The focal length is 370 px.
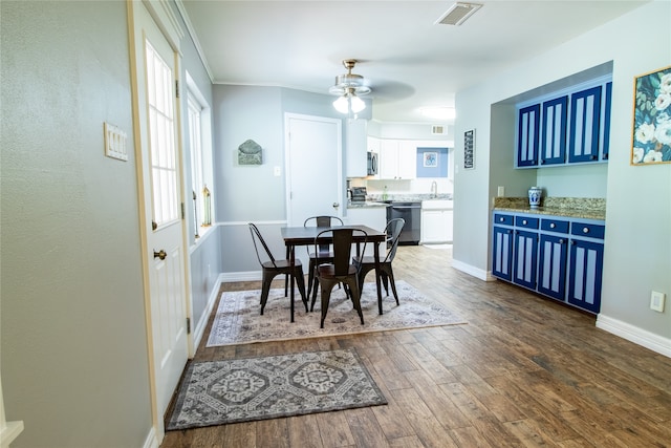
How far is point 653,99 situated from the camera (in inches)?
103

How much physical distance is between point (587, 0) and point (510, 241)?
2.42 m

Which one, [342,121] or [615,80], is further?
[342,121]

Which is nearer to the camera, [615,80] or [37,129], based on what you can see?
[37,129]

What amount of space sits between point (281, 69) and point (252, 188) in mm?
1446

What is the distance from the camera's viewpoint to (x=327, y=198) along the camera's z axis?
5.05m

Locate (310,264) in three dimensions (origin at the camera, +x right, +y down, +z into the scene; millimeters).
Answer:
(-255, 423, 3816)

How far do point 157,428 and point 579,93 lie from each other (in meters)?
4.30

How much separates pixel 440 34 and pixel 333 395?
9.47 ft

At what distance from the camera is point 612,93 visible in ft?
9.62

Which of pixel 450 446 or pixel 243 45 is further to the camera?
pixel 243 45

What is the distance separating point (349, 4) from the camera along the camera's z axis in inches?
102

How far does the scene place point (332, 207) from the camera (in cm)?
510

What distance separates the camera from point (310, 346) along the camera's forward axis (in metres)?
2.75

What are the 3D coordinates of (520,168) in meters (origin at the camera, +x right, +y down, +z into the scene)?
(2.22, -0.67, 4.43)

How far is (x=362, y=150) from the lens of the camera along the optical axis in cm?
539

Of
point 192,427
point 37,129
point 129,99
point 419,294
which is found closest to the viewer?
point 37,129

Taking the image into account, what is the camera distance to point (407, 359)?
8.36 feet

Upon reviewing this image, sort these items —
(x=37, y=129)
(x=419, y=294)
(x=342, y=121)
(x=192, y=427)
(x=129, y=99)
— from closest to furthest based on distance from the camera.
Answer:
(x=37, y=129), (x=129, y=99), (x=192, y=427), (x=419, y=294), (x=342, y=121)

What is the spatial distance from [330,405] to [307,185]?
10.8 ft

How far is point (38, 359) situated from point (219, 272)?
12.5ft

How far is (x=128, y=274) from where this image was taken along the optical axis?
146 centimetres

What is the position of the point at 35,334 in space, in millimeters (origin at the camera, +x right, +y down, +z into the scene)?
(-654, 240, 803)
